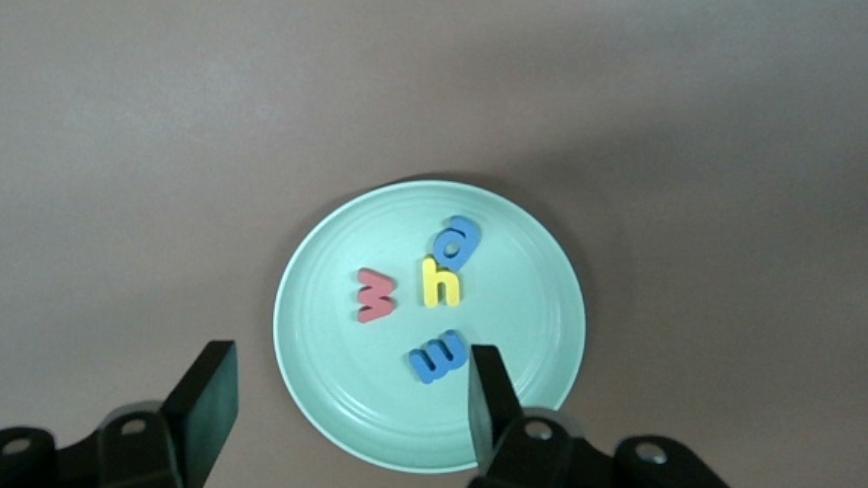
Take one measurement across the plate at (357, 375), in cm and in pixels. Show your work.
Physical span ≈ 19.8 cm
Edges: (301, 410), (550, 236)
Span in the image = sqrt((550 - 301)^2 + (410 - 236)^2) = 304 px
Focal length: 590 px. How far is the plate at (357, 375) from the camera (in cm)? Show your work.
Depth = focal length * physical span / span in the image = 590 * 19.8 / 304 = 38.4 cm
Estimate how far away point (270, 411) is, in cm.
41.4
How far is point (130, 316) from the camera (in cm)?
40.5
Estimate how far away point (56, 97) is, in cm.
38.3
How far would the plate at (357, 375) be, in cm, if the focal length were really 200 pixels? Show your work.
Depth = focal length * physical span / span in the image = 200 * 19.8 / 304 = 13.0 cm
